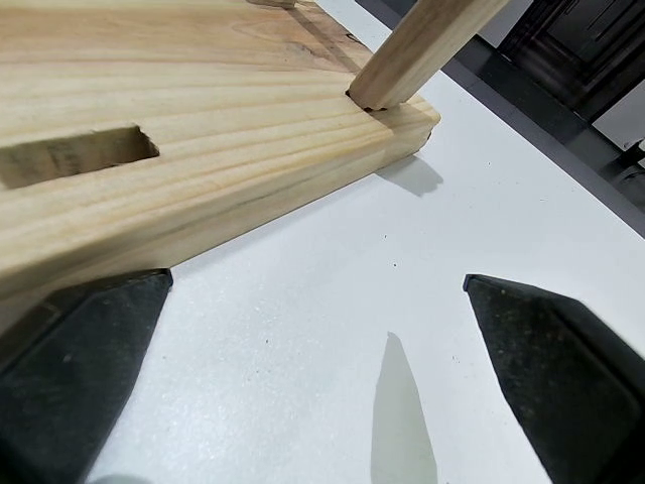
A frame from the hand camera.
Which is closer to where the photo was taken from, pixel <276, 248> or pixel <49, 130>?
Pixel <49, 130>
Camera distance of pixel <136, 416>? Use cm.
7.6 cm
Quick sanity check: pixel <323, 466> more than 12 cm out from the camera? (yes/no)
No
